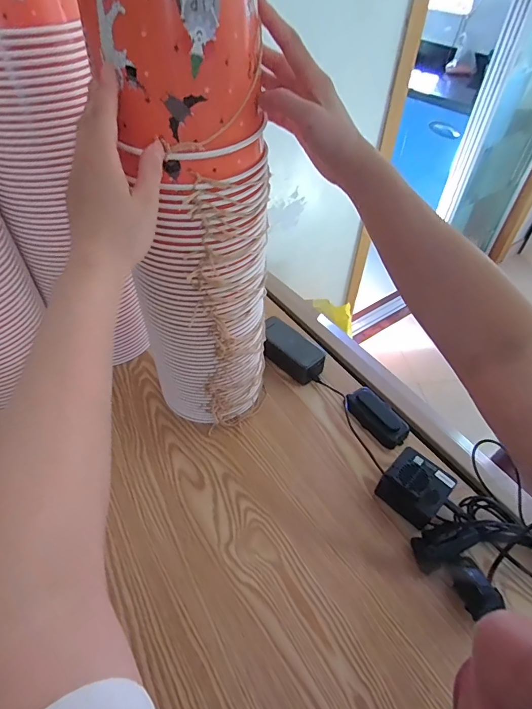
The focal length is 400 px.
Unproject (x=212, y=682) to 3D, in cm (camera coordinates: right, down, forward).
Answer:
(-5.6, 34.3, 41.8)

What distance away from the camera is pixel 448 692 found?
418mm

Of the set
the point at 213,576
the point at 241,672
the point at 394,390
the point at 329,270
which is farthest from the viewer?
the point at 329,270

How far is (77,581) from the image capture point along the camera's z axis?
21.4cm

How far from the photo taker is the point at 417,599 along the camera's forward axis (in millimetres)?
474

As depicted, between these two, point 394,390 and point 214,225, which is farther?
point 394,390

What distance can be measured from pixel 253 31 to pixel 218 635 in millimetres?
585

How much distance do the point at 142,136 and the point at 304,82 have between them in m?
0.15

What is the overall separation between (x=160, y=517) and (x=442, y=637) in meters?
0.36

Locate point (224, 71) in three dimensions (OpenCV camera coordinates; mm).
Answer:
(-32, -216, 305)

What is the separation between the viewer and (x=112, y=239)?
0.28 m

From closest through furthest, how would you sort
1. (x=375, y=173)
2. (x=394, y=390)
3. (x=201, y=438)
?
1. (x=375, y=173)
2. (x=201, y=438)
3. (x=394, y=390)

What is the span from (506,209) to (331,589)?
238.9 cm

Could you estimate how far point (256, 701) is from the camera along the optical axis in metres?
0.41

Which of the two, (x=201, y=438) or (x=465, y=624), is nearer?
(x=465, y=624)

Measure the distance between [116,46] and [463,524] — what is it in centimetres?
61.9

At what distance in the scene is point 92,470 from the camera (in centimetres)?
24.5

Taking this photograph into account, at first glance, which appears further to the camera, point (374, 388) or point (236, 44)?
point (374, 388)

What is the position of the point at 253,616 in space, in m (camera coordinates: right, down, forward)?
(-0.014, 0.302, 0.460)

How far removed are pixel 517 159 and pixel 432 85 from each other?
583mm

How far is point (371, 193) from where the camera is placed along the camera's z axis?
36.6 cm

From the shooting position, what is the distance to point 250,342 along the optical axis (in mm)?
538

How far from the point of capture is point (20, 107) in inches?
17.32
